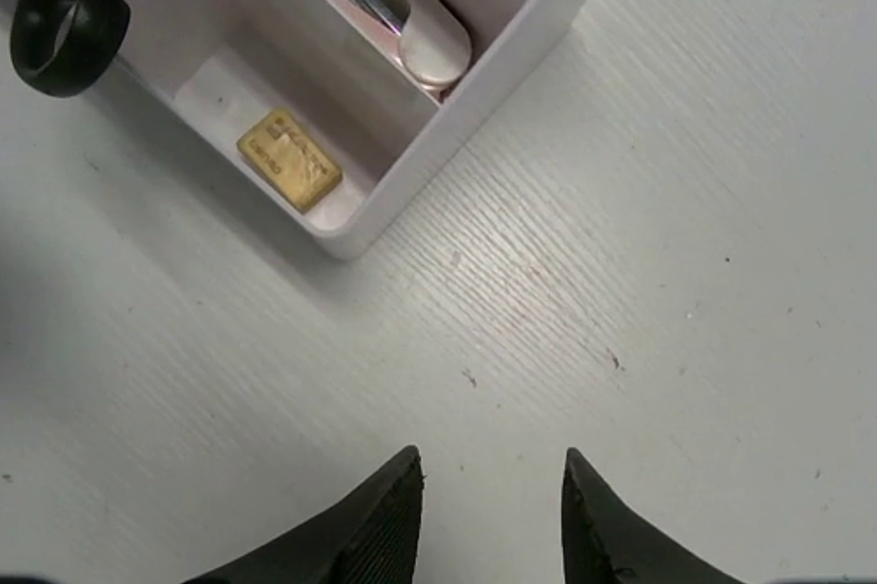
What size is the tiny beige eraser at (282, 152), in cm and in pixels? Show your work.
True size: about 3.4 cm
Edges: (258, 125), (323, 196)
Apparent size = sqrt((323 - 258)^2 + (196 - 125)^2) = 96 px
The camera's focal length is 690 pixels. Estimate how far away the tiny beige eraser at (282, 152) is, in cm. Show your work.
Distance from the camera = focal length * true size / apparent size = 690 * 3.4 / 96 = 24.4 cm
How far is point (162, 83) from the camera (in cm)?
24.3
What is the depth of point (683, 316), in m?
0.30
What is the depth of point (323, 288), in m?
0.27
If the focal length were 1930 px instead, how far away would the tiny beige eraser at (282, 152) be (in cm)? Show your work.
Distance from the camera = focal length * true size / apparent size = 1930 * 3.4 / 96 = 68.4 cm
